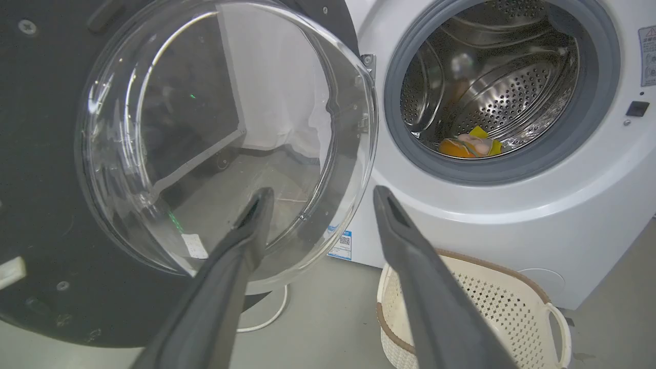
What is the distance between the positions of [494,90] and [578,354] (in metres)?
0.66

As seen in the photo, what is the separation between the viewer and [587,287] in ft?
1.62

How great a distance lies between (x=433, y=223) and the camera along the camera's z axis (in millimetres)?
539

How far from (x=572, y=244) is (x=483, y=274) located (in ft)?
0.56

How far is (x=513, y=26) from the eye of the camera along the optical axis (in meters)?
0.59

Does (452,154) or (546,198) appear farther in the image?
(452,154)

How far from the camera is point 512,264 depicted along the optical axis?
52.3cm

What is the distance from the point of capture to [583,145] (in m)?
0.39

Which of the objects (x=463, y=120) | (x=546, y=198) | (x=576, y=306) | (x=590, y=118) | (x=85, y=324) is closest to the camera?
(x=85, y=324)

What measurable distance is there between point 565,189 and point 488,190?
0.404 ft

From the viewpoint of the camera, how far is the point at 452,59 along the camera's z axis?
70.3 centimetres

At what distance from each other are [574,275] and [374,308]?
16.82 inches

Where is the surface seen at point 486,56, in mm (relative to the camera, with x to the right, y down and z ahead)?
(441, -339, 672)

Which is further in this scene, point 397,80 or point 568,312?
point 568,312

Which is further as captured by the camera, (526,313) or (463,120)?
(463,120)

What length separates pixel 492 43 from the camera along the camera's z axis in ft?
2.11

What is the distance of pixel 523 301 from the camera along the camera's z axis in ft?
1.59

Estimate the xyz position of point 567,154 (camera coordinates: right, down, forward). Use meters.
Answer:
(0.403, -0.042, 0.401)

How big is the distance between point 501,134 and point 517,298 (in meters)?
0.42

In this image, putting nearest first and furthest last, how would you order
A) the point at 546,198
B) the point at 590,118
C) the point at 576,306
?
the point at 590,118 → the point at 546,198 → the point at 576,306

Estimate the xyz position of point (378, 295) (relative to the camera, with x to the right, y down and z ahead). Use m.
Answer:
(0.097, 0.217, 0.461)

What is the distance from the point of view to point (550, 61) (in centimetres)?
60.3

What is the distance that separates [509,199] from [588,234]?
0.15 metres
